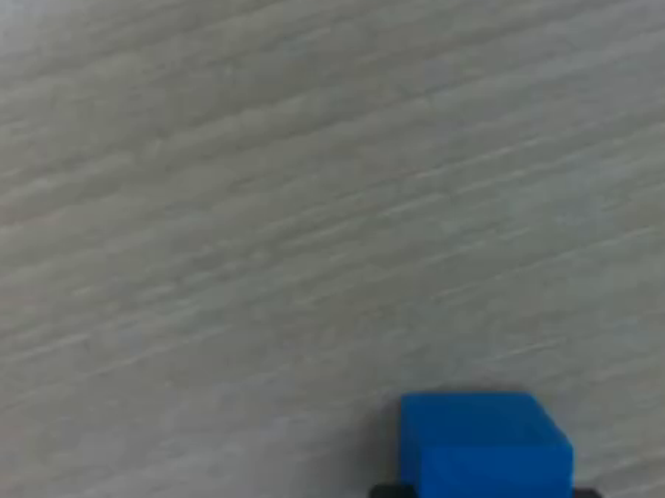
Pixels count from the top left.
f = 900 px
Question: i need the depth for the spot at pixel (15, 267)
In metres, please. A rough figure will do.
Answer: 0.17 metres.

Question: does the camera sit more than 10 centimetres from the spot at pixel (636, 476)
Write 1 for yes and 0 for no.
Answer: 1

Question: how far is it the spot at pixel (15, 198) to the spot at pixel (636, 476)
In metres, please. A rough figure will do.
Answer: 0.13 metres.

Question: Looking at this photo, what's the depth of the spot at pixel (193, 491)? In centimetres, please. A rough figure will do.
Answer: 18 centimetres.

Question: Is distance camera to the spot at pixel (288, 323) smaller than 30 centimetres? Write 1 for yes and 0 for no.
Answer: 1

